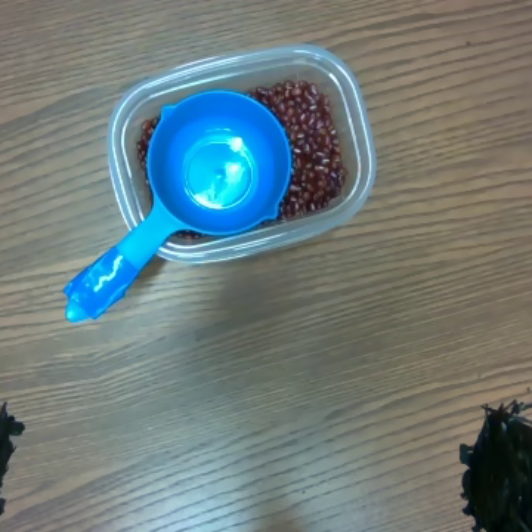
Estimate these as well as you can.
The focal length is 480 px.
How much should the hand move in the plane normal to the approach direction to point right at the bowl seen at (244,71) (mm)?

2 millimetres to the left, 56 millimetres up.

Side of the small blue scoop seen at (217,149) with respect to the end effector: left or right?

Left.

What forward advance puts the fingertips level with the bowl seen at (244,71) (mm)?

250 millimetres.

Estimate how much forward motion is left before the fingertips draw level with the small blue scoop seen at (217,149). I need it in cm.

24.9 centimetres.

